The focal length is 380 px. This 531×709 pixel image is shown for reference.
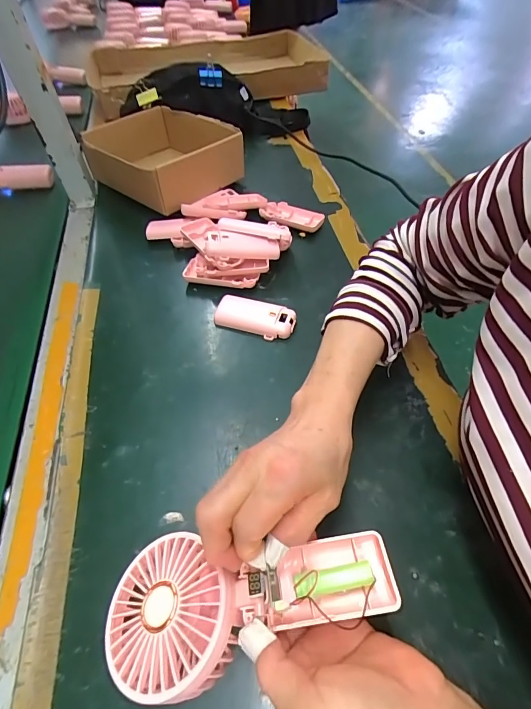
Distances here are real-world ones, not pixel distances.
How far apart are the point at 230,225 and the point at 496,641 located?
18.53 inches

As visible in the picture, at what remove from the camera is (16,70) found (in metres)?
0.48

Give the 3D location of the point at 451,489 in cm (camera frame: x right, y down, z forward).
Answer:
(16.3, 11.8, 32.8)

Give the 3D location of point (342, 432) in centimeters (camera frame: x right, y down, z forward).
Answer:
(5.3, 5.3, 25.7)

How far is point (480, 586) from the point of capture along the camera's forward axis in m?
0.28

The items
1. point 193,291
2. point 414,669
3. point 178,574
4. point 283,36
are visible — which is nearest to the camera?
point 414,669

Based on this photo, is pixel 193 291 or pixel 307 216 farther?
pixel 307 216

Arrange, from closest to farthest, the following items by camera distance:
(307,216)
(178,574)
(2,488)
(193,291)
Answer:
1. (178,574)
2. (2,488)
3. (193,291)
4. (307,216)

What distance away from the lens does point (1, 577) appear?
288 millimetres

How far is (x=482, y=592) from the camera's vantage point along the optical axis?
11.11 inches

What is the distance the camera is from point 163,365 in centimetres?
41.0

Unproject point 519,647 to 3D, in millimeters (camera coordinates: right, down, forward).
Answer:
(178, 206, 264)

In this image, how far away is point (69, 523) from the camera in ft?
1.02

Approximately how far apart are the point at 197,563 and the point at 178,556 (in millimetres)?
17

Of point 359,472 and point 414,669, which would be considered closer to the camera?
point 414,669

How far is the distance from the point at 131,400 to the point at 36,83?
45.0 cm

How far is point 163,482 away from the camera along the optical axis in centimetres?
33.3

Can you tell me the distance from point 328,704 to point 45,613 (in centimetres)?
21.5

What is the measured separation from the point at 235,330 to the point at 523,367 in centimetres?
29.4

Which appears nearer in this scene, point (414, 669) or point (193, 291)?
point (414, 669)

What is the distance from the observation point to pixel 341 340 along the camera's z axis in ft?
1.00

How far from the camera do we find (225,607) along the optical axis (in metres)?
0.22

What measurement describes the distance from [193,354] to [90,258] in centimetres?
24.1
